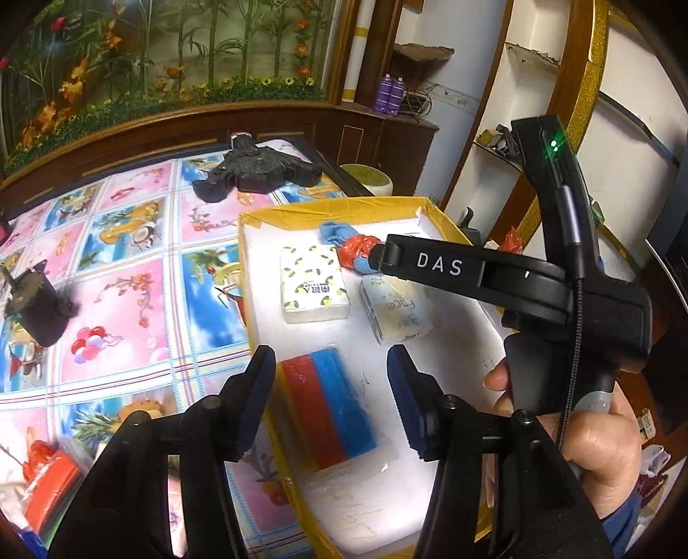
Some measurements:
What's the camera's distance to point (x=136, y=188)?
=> 13in, roughly.
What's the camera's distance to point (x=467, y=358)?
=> 8in, roughly.
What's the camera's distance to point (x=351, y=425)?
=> 6in, roughly.
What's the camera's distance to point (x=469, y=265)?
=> 3in, roughly.
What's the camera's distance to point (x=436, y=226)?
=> 12in, roughly.
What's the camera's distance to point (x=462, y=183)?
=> 41in, roughly.
